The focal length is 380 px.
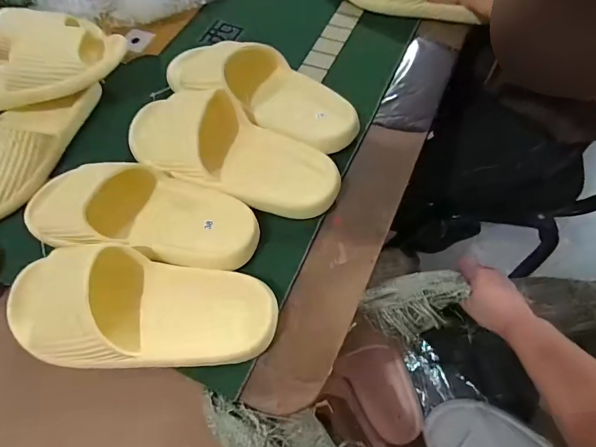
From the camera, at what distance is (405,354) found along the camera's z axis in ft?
2.041

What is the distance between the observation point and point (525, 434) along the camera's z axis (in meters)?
0.517

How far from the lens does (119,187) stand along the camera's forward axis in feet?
1.257

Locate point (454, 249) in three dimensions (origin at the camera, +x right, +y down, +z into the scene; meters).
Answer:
(0.453, 0.074, 1.114)

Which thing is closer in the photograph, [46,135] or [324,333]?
[324,333]

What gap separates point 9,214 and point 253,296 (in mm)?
296

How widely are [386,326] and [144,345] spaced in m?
0.261

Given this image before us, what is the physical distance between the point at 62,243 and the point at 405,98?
0.434 meters

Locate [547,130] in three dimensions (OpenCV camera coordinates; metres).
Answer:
(0.387, -0.144, 0.601)

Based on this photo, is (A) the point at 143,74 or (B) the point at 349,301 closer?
(B) the point at 349,301

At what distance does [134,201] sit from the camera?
0.397 metres

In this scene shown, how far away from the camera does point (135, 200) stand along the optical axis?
397mm

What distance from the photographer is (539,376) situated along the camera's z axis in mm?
424

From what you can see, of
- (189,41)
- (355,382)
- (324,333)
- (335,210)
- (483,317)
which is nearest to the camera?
(324,333)

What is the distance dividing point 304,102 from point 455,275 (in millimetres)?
314

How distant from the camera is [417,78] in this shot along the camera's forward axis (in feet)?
1.684

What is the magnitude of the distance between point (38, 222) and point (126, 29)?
1.169ft

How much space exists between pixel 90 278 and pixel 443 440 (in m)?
0.540

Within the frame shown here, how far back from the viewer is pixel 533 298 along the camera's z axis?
596 millimetres

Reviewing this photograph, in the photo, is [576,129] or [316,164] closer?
[316,164]

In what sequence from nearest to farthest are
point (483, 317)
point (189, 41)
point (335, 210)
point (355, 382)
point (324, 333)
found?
point (324, 333) → point (335, 210) → point (483, 317) → point (189, 41) → point (355, 382)

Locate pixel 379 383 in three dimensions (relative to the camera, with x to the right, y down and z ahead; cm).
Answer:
(13.2, 25.9, 62.2)

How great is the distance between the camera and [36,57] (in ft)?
1.424
